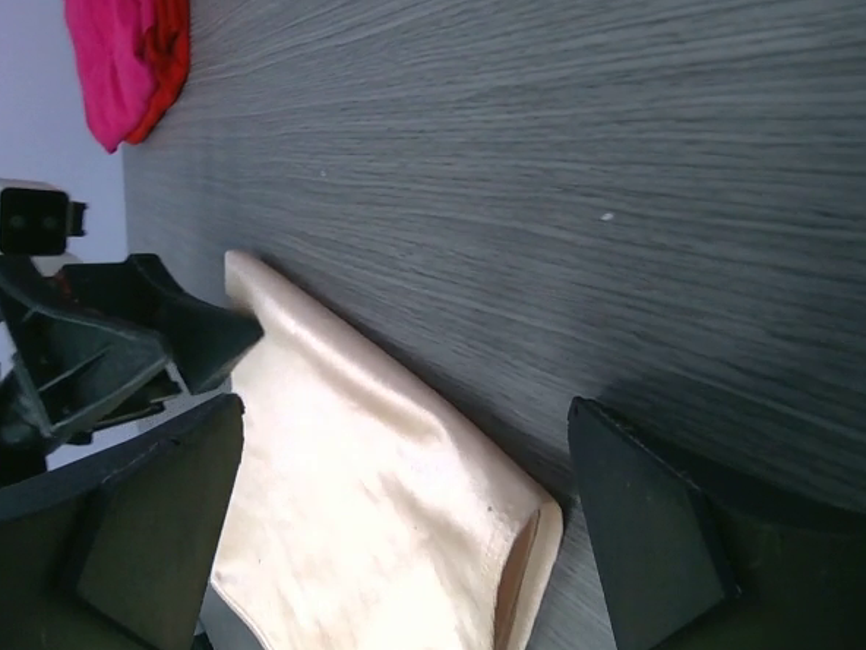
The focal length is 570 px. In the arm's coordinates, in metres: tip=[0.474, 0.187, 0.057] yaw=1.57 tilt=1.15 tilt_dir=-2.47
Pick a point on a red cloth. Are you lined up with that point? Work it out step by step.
Red cloth: pixel (166, 49)
Going straight down, the gripper lands at: (512, 395)
Error right in the picture ≈ -0.324 m
Error up in the picture ≈ 0.204 m
Picture right, in the arm's axes = (cos(yaw), sin(yaw)) = (cos(1.57), sin(1.57)) = (0.001, 1.000)
Picture up, in the arm's axes = (-sin(yaw), cos(yaw)) = (-1.000, 0.001)
Move = error right × picture right + error up × picture up = -0.324 × (0.001, 1.000) + 0.204 × (-1.000, 0.001) = (-0.204, -0.324) m
Goal = tip + move = (0.474, 0.187) + (-0.204, -0.324) = (0.270, -0.137) m
Distance to move = √((-0.204)² + (-0.324)²) = 0.383 m
Lined up (within 0.02 m)? 0.383 ≥ 0.02, so no
